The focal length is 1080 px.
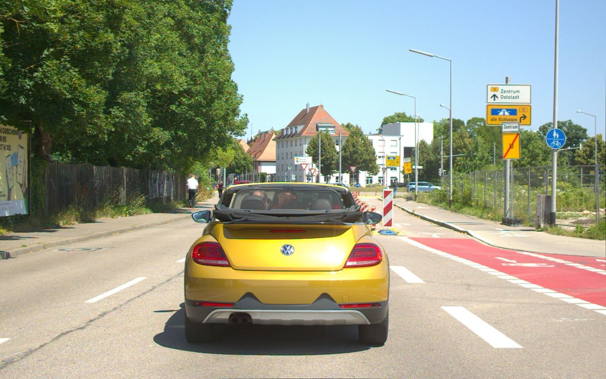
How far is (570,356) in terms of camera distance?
9547mm

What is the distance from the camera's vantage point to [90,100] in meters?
27.1

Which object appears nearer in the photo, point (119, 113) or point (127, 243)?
point (127, 243)

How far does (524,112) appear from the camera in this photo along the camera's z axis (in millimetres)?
38101

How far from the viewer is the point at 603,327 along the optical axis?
450 inches

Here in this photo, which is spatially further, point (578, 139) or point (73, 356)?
point (578, 139)

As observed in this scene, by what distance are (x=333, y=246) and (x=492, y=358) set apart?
73.0 inches

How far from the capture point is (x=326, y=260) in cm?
864

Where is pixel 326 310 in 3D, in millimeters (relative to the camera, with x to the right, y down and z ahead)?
(200, 979, 8505)

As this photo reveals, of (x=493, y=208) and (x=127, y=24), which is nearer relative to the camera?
(x=127, y=24)

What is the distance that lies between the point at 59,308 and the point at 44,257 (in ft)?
31.2

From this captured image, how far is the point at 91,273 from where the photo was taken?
18.0m

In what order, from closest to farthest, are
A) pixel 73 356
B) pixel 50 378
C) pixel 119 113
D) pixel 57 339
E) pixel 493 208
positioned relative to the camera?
pixel 50 378 → pixel 73 356 → pixel 57 339 → pixel 119 113 → pixel 493 208

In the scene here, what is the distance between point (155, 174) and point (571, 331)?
131ft

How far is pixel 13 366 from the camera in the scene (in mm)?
8864

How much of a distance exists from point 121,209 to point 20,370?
3074cm

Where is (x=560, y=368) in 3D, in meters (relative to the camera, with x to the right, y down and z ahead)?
(2.14, 1.49, 8.93)

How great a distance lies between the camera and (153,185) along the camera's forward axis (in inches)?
1955

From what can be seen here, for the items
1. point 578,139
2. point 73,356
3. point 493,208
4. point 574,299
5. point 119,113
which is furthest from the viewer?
point 493,208

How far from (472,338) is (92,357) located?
3659mm

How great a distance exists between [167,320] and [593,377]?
4901 mm

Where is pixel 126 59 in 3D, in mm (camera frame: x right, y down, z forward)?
(-4991, -3580, 30999)

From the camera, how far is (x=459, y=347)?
10019mm
